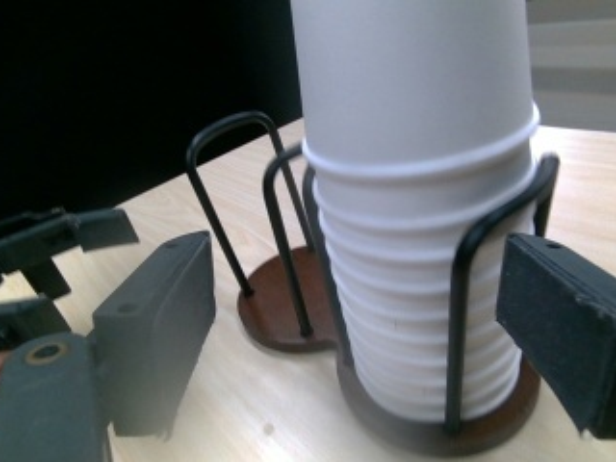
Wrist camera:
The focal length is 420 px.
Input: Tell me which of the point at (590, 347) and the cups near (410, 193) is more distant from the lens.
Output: Comparing the point at (590, 347) with the cups near (410, 193), the object at greater depth is the cups near (410, 193).
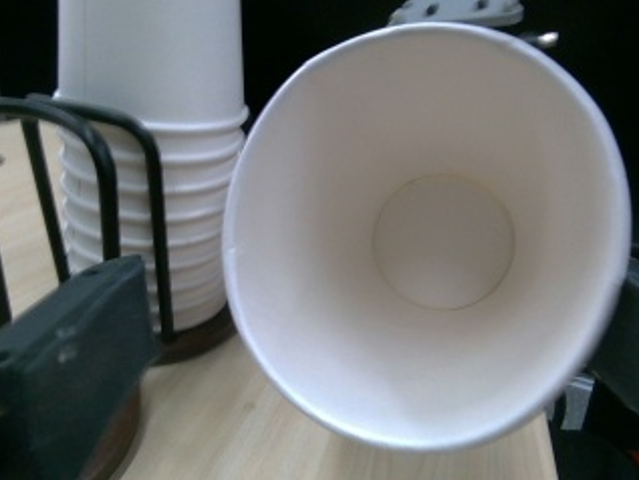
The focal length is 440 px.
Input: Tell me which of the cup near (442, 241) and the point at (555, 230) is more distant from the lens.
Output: Comparing the cup near (442, 241) with the point at (555, 230), the object at greater depth is the cup near (442, 241).
